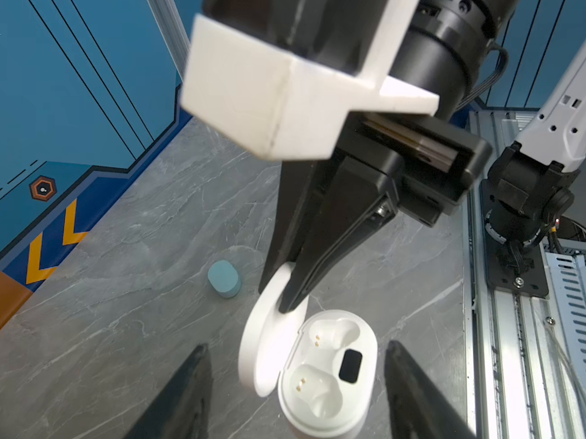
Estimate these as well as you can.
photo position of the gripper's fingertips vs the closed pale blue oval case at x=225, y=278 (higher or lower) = lower
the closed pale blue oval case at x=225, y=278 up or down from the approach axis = down
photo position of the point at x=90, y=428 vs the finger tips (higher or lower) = lower
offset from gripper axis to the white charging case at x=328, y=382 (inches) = right: 0.5, down: 2.0
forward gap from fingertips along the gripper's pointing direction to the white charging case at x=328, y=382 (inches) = 1.0
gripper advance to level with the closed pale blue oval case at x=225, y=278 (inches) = 11.8
